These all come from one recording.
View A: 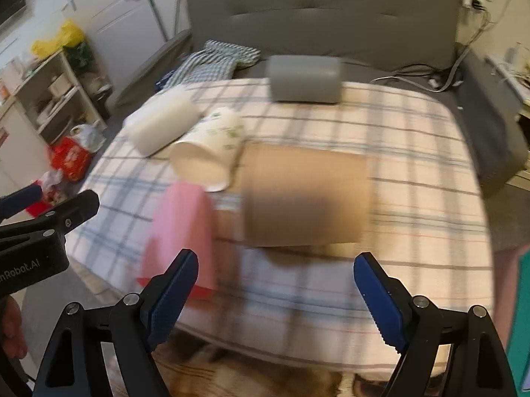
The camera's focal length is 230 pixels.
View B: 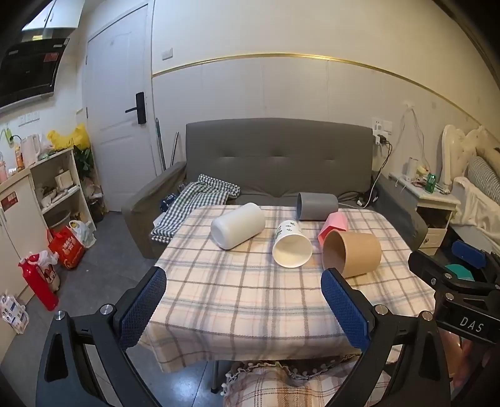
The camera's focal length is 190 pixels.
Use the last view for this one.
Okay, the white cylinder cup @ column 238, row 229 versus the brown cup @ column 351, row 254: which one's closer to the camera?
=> the brown cup
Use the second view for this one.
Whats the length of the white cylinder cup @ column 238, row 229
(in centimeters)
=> around 12.0 cm
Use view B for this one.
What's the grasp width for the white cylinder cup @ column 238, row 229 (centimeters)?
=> around 6.9 cm
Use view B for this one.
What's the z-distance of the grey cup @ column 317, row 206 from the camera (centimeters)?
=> around 44.9 cm
